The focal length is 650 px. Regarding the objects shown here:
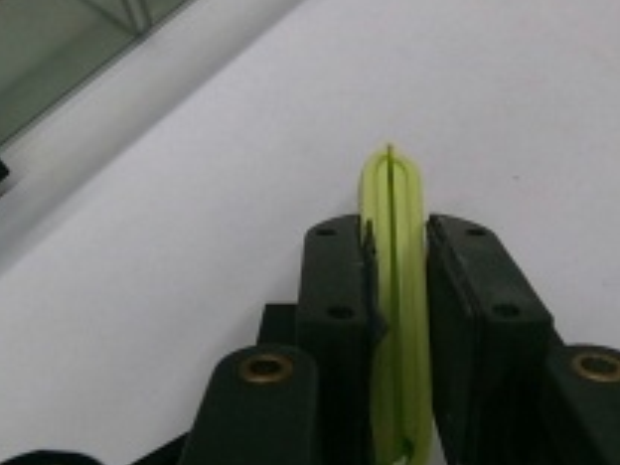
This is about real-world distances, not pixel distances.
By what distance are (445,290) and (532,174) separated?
59mm

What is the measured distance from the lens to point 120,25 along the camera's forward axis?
151mm

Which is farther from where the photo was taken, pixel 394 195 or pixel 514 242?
pixel 514 242

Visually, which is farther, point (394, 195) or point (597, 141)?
point (597, 141)

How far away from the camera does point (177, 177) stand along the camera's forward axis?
0.139 m

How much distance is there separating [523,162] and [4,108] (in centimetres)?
10.9

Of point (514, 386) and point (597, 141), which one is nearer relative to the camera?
point (514, 386)

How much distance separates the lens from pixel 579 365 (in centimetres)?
7.2

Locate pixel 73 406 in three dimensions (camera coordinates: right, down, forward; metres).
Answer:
(-0.042, 0.031, 0.116)

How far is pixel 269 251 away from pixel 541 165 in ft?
0.198

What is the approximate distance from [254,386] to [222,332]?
0.053 metres

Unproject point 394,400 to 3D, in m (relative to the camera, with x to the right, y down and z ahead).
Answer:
(0.012, 0.024, 0.089)

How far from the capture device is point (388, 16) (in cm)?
15.9

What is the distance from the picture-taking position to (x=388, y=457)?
0.087 metres

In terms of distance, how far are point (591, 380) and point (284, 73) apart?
0.105 m

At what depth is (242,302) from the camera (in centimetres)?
12.4

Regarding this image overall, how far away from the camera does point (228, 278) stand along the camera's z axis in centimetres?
12.7

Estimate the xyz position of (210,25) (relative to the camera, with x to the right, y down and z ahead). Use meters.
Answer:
(-0.024, -0.050, 0.160)

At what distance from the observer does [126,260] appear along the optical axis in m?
0.130

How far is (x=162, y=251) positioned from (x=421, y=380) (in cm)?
6.3

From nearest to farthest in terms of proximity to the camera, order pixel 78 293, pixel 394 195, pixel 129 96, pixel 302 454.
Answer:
pixel 302 454
pixel 394 195
pixel 78 293
pixel 129 96

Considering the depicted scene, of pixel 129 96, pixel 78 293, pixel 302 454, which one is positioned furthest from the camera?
pixel 129 96

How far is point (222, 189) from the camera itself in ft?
0.449
